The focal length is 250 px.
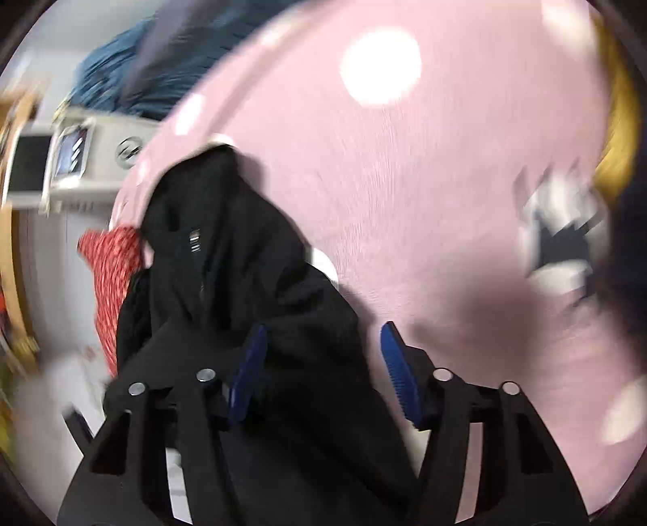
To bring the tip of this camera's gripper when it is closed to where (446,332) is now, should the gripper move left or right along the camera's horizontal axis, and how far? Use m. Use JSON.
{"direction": "right", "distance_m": 0.067}

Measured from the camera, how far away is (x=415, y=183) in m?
0.122

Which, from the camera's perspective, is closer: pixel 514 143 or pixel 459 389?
pixel 459 389

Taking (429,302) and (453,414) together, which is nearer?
(453,414)

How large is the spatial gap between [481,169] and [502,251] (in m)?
0.043

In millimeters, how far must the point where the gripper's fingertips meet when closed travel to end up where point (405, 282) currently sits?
51

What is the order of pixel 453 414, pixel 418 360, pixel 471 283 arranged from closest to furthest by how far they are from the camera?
pixel 453 414
pixel 418 360
pixel 471 283

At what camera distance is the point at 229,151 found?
18.4 cm

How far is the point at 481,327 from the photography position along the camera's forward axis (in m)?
0.110

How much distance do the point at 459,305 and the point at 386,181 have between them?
79 millimetres

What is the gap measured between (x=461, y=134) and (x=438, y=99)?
0.027m

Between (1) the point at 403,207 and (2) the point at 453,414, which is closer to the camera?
(2) the point at 453,414

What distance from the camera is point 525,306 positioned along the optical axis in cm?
9.6

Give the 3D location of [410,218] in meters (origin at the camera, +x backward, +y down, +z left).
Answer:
(-0.125, -0.024, -0.047)

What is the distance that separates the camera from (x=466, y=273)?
0.367ft

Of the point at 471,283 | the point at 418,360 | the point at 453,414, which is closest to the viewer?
the point at 453,414

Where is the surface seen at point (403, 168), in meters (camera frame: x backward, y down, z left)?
(-0.125, -0.052, -0.044)

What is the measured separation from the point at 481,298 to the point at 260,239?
0.143m

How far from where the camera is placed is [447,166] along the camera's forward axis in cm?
11.2

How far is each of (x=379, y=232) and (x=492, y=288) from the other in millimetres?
70

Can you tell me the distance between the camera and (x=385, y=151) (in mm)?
129

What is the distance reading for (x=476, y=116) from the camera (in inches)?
3.93

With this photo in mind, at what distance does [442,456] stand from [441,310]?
3.53 inches

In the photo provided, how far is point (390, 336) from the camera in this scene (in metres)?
0.103

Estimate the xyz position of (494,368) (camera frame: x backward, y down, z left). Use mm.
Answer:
(-105, 59, -96)

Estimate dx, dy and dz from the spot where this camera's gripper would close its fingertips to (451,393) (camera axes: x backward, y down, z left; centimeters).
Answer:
(6.5, 0.6, -4.0)
